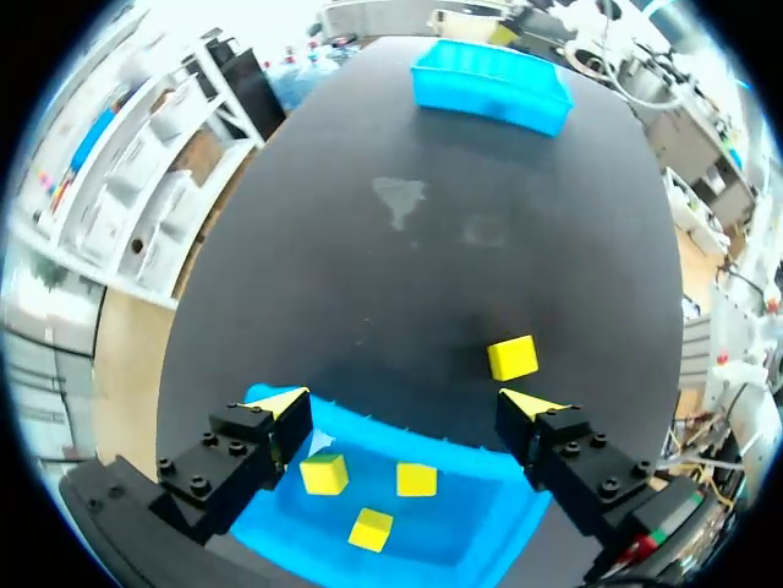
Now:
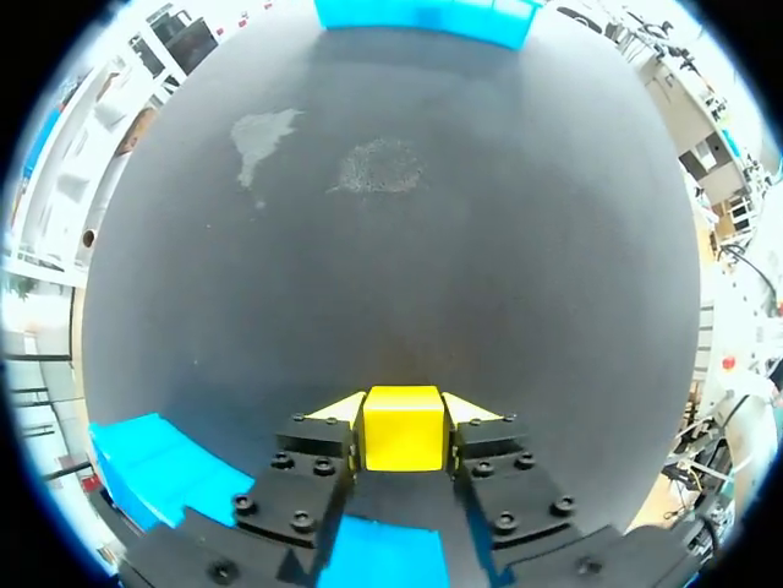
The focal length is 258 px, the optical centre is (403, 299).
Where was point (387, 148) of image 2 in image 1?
[487, 218]
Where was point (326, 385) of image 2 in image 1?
[463, 348]
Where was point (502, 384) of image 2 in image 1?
[552, 347]
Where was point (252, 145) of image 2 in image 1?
[397, 202]
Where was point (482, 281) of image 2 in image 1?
[540, 293]
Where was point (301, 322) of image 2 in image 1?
[449, 313]
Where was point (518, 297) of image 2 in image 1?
[557, 301]
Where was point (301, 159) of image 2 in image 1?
[437, 219]
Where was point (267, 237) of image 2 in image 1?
[423, 264]
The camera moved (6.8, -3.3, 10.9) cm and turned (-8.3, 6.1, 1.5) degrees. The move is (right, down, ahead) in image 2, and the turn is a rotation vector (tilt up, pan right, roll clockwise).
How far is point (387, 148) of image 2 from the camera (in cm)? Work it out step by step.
Match in image 1: (487, 218)
Lens distortion: too large to triangulate
Estimated depth ≈ 13.3 cm
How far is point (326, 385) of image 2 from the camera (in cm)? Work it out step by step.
Match in image 1: (463, 348)
Lens distortion: small
With the camera's turn undone = (463, 348) rotated by (8.3, -6.1, -1.5) degrees = (435, 308)
Shift in x = 435 - 326 = 109 px
Pixels from centre = 435 - 403 = 32 px
Depth = (focal length × move right - pixels from centre × move ahead) / shift = (258 × 6.8 - 32 × 10.9) / 109 = (1754.4 - 348.8) / 109 = 1405.6 / 109 = 12.9 cm
